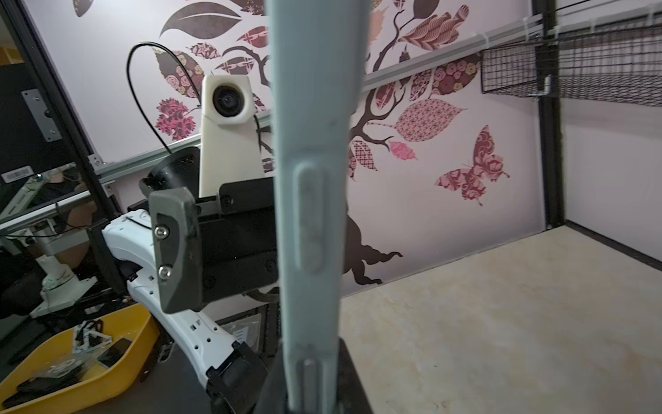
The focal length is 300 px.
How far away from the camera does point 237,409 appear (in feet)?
1.36

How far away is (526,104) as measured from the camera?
2.420 ft

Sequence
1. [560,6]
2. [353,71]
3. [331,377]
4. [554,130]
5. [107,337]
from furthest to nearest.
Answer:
1. [107,337]
2. [554,130]
3. [560,6]
4. [331,377]
5. [353,71]

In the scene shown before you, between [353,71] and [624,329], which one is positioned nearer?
[353,71]

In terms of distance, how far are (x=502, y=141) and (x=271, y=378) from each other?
830 mm

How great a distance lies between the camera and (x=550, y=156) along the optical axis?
76.3 centimetres

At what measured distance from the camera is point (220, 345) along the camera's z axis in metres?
0.44

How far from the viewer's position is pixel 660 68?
0.50 m

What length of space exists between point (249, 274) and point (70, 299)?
1.24m

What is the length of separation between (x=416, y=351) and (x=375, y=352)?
75mm

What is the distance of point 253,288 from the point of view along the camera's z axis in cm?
19.0

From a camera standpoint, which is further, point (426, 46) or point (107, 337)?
point (107, 337)

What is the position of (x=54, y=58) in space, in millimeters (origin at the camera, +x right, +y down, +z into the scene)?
(-562, -282, 553)

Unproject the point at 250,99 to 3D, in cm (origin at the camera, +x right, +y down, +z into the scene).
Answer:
(-5.7, -7.1, 20.2)

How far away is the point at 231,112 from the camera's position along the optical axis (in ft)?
0.65

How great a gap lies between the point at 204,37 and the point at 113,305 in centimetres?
91.8

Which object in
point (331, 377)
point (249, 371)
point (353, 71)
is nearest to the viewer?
point (353, 71)

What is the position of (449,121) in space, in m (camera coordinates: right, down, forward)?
(0.279, -0.193, 0.723)

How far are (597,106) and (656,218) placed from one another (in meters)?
0.22

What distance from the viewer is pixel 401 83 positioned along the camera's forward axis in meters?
0.68

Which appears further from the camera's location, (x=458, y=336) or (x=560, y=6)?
(x=560, y=6)

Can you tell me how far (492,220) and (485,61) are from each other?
14.81 inches

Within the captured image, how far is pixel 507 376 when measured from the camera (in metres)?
0.49
